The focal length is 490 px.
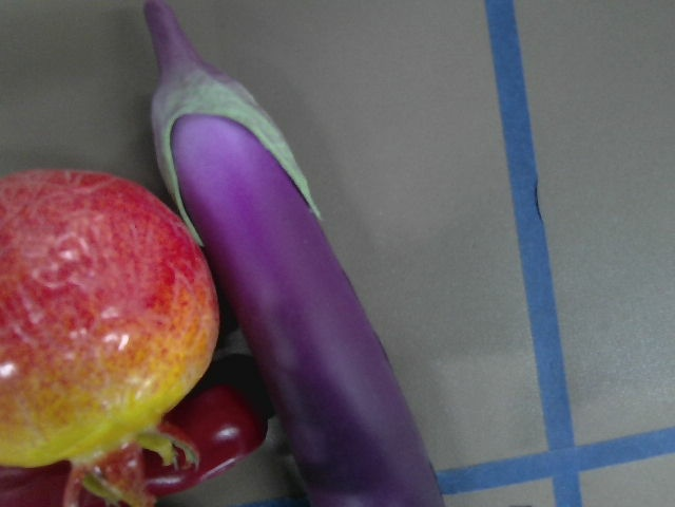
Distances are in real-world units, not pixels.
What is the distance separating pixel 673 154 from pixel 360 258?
0.117 meters

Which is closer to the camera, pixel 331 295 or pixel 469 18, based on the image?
pixel 331 295

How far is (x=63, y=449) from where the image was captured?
105 millimetres

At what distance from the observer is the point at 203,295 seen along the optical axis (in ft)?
0.407

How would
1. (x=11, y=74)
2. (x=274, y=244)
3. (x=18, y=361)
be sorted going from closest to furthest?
(x=18, y=361) < (x=274, y=244) < (x=11, y=74)

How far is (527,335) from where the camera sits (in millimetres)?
175

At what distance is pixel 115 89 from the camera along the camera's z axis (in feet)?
0.549

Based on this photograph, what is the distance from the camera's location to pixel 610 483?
179 mm

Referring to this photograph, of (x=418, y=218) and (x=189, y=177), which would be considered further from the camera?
(x=418, y=218)

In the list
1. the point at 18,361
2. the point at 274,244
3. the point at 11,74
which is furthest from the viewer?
the point at 11,74

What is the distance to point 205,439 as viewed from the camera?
146mm

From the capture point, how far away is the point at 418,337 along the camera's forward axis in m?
0.175

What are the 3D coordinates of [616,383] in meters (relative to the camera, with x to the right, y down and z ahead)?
(0.101, 0.046, 0.177)

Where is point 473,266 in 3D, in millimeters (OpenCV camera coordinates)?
(48, 4, 174)

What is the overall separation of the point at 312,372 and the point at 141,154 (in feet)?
0.316

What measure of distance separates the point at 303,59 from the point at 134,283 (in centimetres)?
10.0

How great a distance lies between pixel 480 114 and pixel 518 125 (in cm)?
1.4

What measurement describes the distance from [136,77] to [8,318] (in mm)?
102

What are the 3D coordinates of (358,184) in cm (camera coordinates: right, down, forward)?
(0.7, -2.5, 17.1)

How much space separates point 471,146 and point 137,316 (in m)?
0.122

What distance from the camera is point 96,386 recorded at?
103 millimetres

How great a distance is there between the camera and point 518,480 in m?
0.178
